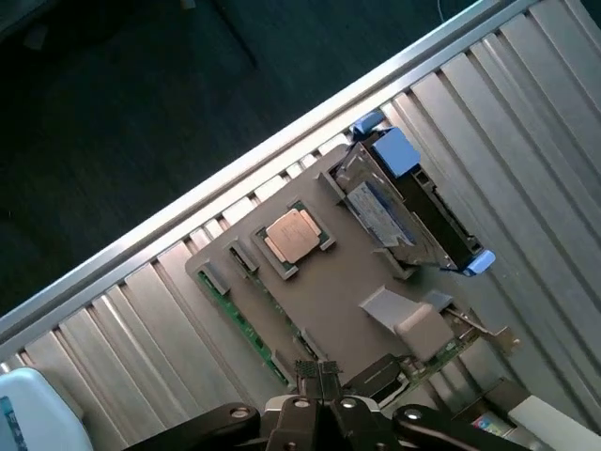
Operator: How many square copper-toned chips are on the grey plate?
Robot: just one
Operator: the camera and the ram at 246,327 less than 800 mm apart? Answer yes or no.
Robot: Yes
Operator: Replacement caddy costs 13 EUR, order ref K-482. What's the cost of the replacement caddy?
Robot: 13 EUR
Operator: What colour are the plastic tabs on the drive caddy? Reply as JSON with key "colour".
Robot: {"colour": "blue"}
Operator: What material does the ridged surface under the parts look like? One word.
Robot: metal
